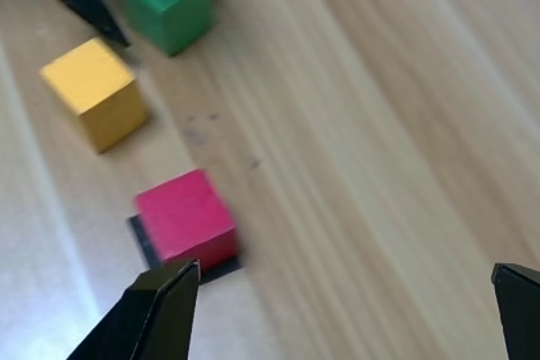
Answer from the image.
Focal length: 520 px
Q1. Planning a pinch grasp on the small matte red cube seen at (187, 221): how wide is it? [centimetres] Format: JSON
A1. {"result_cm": 4}

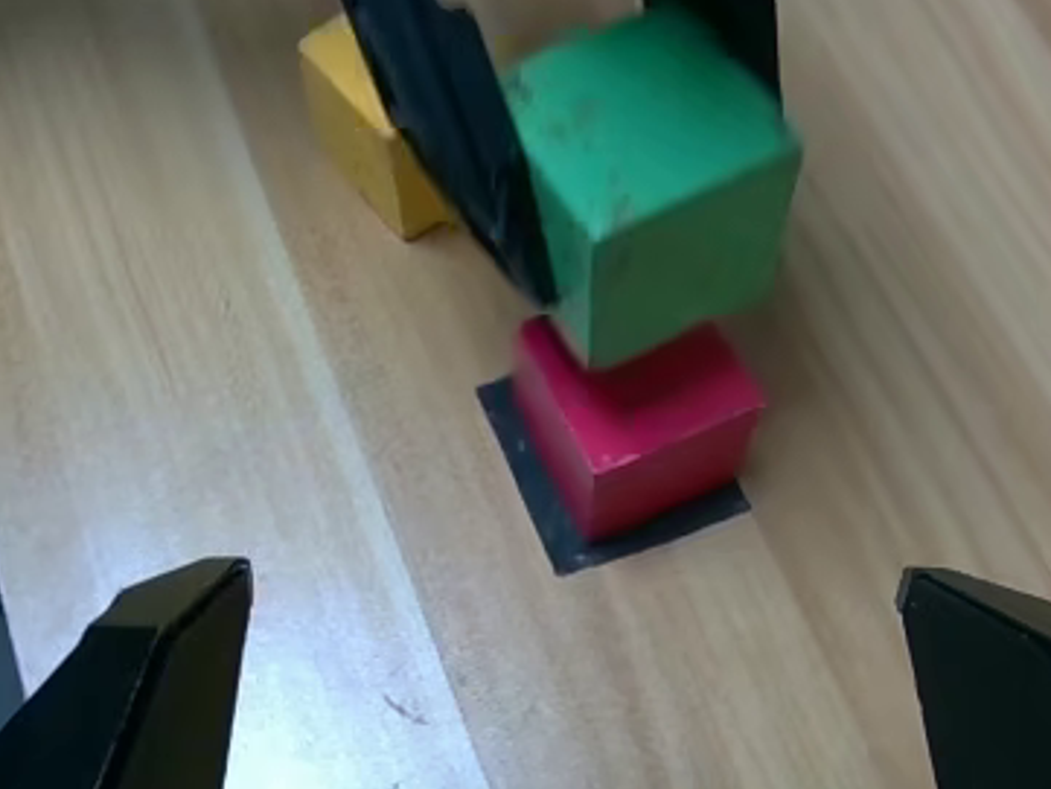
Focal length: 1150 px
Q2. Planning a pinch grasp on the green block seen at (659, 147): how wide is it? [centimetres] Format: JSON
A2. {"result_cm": 4}

